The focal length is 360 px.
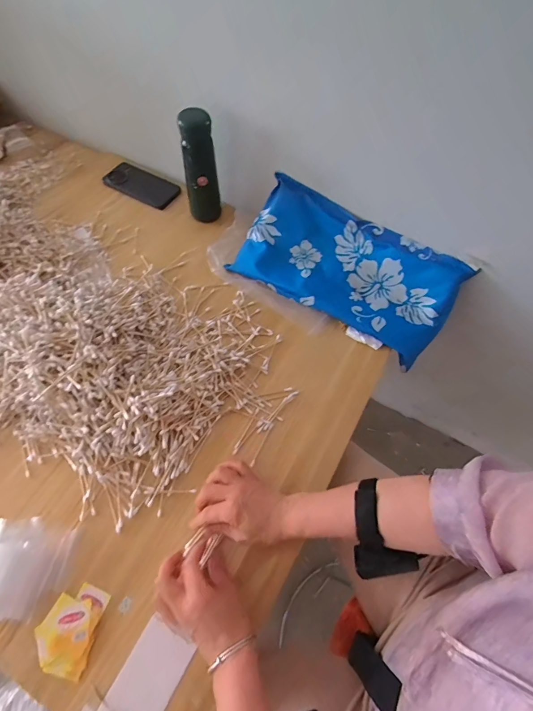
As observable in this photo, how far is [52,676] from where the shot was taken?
1.289ft

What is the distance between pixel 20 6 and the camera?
634 millimetres

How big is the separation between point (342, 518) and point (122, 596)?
0.281 meters

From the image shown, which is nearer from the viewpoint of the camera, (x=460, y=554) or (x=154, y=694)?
(x=460, y=554)

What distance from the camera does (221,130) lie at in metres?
0.608

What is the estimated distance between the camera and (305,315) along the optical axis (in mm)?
598

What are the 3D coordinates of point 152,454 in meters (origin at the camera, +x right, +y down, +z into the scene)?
(-0.157, 0.135, 0.487)

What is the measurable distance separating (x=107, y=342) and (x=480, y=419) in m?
0.758

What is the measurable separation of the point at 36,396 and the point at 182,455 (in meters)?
0.207

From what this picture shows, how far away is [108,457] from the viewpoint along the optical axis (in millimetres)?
477

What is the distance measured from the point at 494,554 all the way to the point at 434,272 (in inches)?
15.85

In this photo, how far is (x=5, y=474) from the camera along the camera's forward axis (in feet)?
1.570

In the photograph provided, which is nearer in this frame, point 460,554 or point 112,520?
point 460,554

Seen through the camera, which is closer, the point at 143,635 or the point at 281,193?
the point at 143,635

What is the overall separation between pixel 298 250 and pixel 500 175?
321 mm

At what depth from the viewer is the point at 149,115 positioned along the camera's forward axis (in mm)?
639

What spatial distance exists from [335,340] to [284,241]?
0.655 ft

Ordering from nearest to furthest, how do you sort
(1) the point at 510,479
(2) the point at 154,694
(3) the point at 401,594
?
(1) the point at 510,479 < (2) the point at 154,694 < (3) the point at 401,594

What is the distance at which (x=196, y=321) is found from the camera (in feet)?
1.927

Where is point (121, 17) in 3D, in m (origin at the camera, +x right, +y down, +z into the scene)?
(-0.222, -0.518, 0.544)

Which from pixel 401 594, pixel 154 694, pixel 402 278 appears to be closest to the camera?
pixel 154 694

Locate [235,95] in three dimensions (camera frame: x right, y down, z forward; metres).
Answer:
(-0.048, -0.404, 0.552)

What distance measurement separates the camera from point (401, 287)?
0.582 meters
